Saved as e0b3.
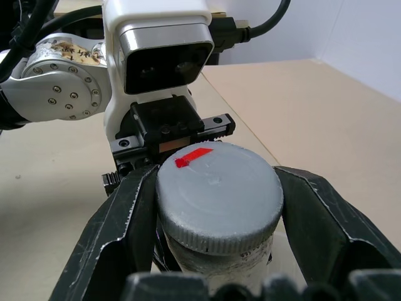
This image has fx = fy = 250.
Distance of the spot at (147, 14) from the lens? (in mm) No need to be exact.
101 millimeters, roughly.
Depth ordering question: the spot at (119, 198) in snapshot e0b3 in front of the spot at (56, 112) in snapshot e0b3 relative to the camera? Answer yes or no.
yes
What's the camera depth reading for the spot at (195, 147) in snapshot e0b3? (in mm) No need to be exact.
Close to 108 millimeters.
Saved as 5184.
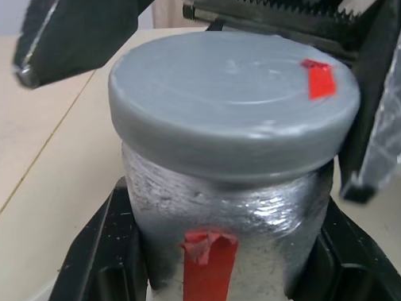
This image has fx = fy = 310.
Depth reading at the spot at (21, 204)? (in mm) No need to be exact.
The depth is 279 millimeters.
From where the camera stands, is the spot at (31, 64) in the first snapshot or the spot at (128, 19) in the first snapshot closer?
The spot at (128, 19) in the first snapshot is in front.
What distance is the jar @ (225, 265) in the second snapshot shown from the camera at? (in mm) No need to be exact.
Estimated at 59 millimeters.
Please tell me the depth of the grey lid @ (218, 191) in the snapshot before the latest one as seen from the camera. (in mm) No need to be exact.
It's roughly 88 millimeters from the lens.
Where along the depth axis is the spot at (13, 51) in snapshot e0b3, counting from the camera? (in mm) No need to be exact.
133 millimeters from the camera.
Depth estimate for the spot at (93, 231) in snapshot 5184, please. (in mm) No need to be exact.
Roughly 65 millimeters.
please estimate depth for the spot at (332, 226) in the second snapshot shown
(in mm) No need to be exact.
69 millimeters or so.
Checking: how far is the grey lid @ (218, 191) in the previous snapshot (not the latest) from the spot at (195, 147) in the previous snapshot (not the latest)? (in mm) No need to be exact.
27 millimeters
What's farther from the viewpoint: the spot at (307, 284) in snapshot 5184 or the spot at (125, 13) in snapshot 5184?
It would be the spot at (125, 13) in snapshot 5184.
